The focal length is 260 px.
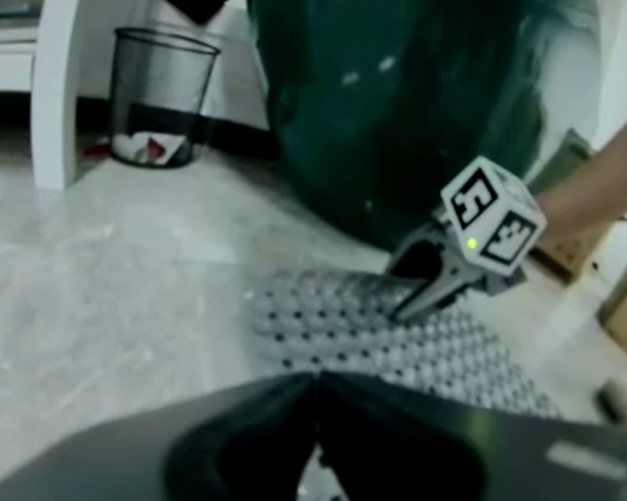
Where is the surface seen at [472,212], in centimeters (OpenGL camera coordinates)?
(15.2, 3.6, -22.8)

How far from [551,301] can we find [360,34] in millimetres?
838

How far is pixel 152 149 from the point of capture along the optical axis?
0.48 metres

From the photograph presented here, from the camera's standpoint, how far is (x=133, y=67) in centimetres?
37.1

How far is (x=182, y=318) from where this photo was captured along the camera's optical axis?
0.733 feet

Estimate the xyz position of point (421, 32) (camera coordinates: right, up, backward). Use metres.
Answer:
(0.124, 0.249, -0.234)

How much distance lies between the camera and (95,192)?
0.34m

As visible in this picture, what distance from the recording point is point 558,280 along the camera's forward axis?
0.88 m

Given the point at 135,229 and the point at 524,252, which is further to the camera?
the point at 135,229

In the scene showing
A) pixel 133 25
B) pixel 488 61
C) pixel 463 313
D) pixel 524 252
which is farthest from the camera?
pixel 133 25

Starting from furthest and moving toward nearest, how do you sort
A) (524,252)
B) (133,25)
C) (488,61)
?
1. (133,25)
2. (488,61)
3. (524,252)

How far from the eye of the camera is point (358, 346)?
265 millimetres

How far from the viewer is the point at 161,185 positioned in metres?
0.44

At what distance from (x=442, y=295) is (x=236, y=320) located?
8.57 inches

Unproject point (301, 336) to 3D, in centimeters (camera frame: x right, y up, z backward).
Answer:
(-1.2, -8.5, -25.3)

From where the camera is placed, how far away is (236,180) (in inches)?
22.74

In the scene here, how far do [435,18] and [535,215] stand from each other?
0.24 metres

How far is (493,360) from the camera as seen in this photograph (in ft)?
1.00

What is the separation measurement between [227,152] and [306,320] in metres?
0.68

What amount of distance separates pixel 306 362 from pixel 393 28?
1.213ft

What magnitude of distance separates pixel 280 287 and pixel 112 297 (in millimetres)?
174

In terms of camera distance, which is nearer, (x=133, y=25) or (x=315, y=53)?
(x=315, y=53)

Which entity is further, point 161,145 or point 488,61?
point 161,145
